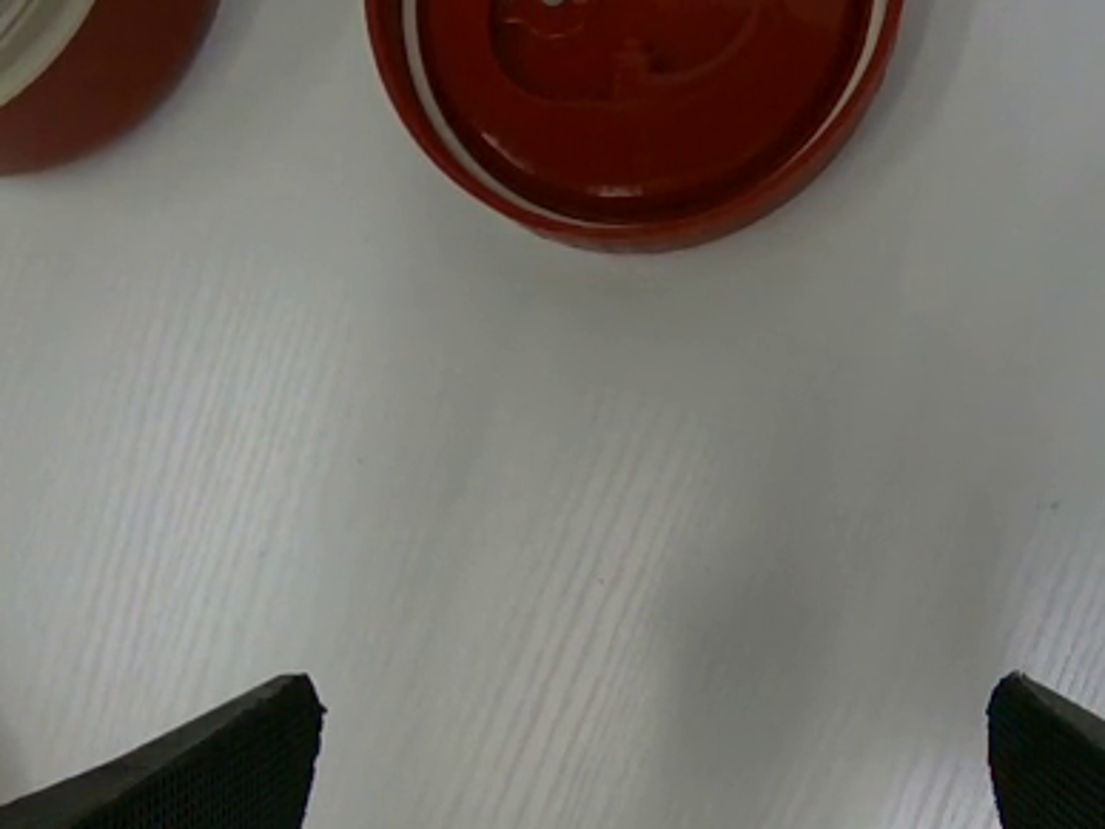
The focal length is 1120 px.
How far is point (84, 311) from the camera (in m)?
0.28
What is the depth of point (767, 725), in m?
0.25
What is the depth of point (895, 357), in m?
0.24
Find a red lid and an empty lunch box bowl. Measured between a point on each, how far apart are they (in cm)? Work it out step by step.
Red lid: at (630, 27), depth ≈ 24.5 cm
Empty lunch box bowl: at (103, 27), depth ≈ 23.8 cm
Difference across the image ≈ 11.4 cm
Depth difference = 24.5 − 23.8 = 0.7 cm
Distance = √(difference across the image² + depth difference²) = √(11.4² + 0.7²) = 11.4 cm
